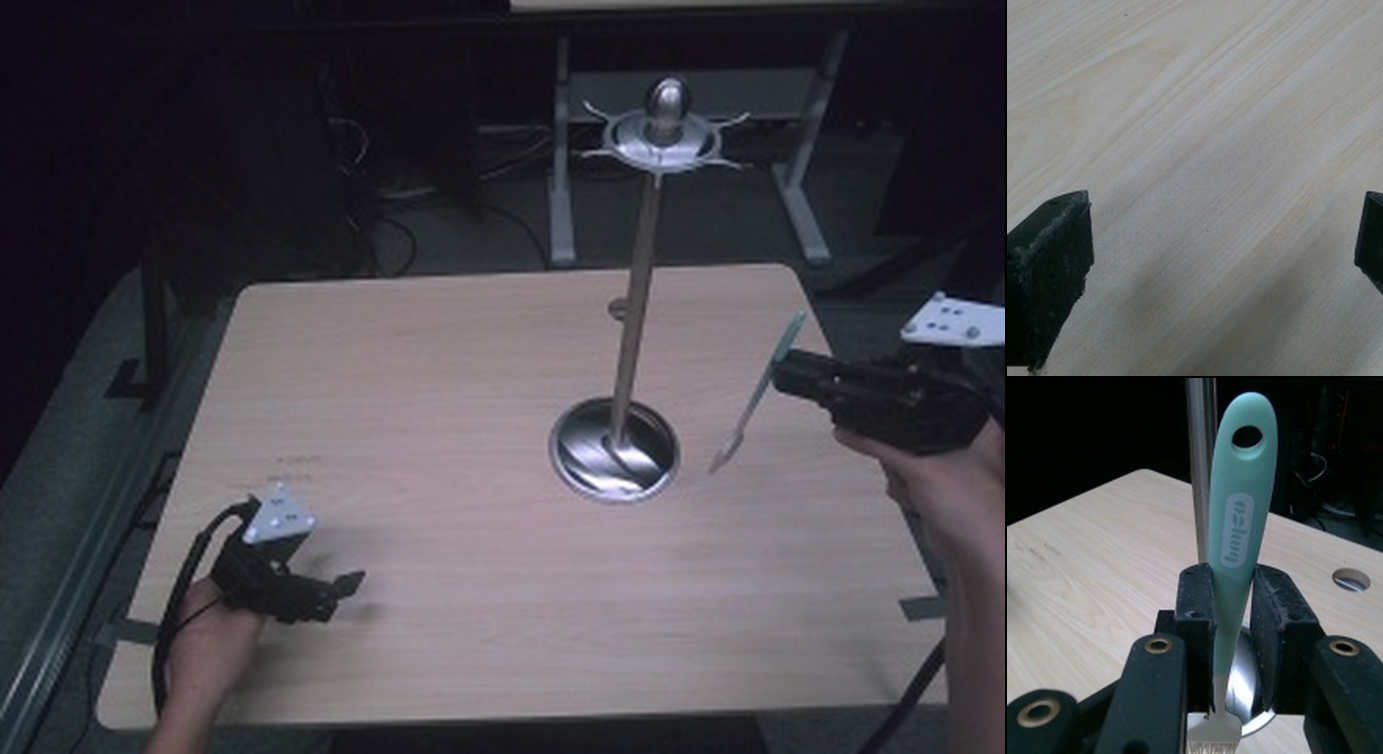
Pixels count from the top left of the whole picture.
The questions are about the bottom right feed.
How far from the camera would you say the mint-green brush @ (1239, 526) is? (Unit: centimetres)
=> Estimated at 9.2cm.
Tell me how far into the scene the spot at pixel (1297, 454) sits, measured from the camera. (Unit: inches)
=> Somewhere near 56.2in.
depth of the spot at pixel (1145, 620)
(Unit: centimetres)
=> About 42.5cm from the camera.
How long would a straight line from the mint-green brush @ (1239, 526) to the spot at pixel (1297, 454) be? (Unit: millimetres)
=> roughly 1473mm
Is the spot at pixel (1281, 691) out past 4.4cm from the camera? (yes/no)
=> yes
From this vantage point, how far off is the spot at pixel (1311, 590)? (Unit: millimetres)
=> Its depth is about 439mm.
